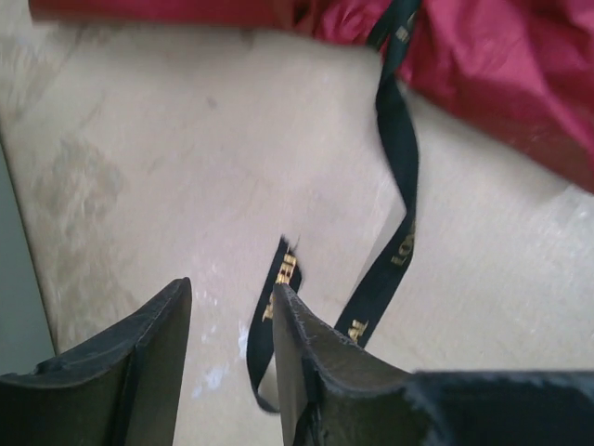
Does the red paper at column 525, row 64 have to move left or right to be centred horizontally in the picture?
Left.
Pick the black ribbon at column 365, row 308 as your reference: is the red paper at column 525, row 64 to the left or to the right in the frame?
Right.
Vertically in the image, from the black ribbon at column 365, row 308 to the red paper at column 525, row 64: up or down?
Up.
After a forward step of 11 centimeters, would the gripper's fingertips sit short of the black ribbon at column 365, row 308?
No.
